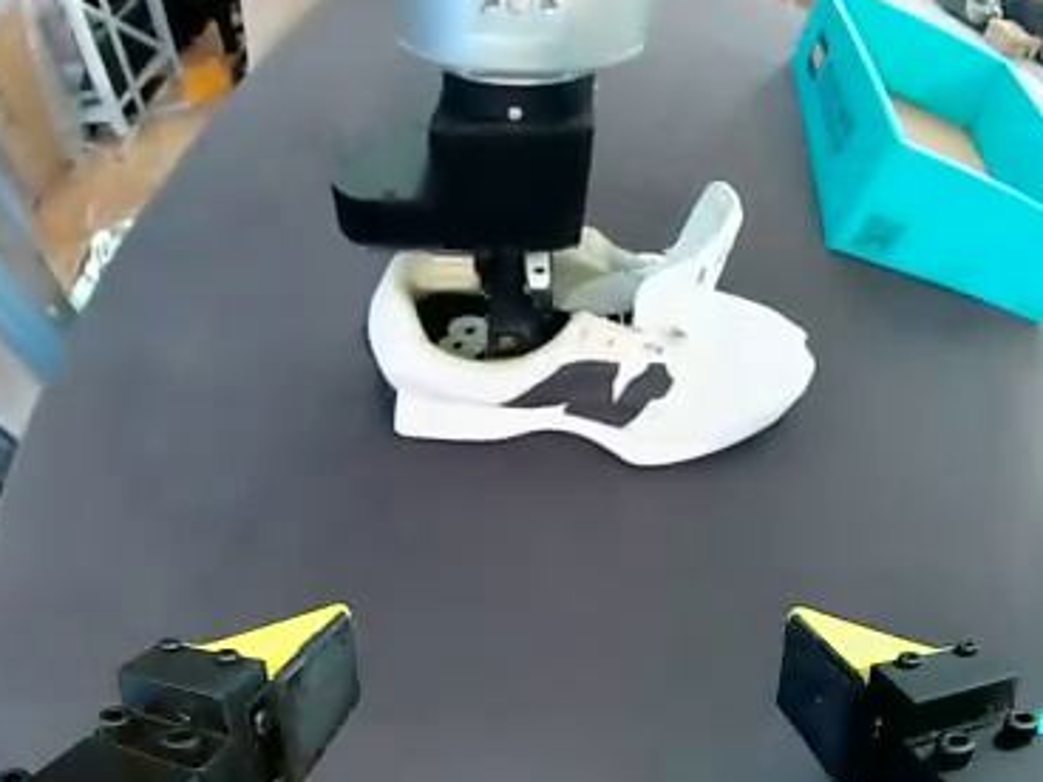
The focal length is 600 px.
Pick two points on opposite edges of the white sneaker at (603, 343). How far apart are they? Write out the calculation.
Actual size ≈ 24.5 cm
Edges: (395, 390), (766, 308)
Size in pixels = √((766 - 395)² + (390 - 308)²) = 380 px
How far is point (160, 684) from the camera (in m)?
0.064
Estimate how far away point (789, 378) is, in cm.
37.1
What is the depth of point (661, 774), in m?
0.302
